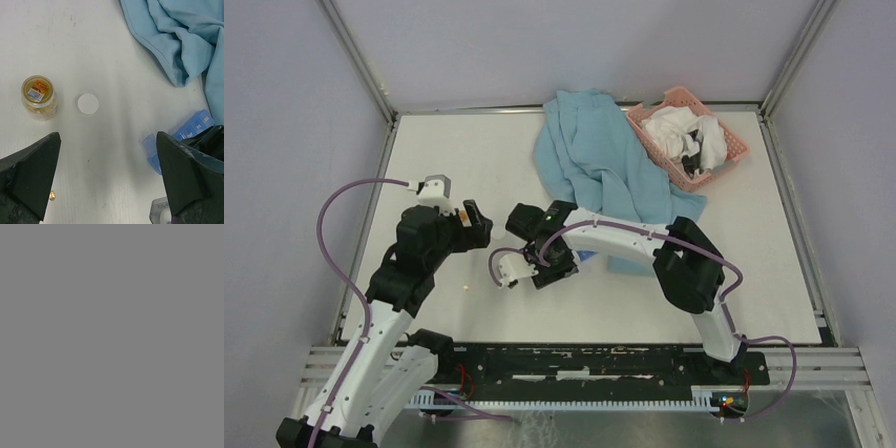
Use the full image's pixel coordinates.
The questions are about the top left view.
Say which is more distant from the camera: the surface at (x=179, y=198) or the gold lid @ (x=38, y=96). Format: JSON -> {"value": "gold lid @ (x=38, y=96)"}
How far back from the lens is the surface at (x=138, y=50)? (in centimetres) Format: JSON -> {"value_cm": 39.5}
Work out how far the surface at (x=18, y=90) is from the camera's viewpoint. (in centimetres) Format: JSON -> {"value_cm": 30.9}
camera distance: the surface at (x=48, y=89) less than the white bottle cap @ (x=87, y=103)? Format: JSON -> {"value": true}
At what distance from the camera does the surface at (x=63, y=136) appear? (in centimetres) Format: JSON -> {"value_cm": 31.4}
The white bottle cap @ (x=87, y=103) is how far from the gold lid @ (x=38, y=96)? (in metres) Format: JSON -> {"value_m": 0.123}
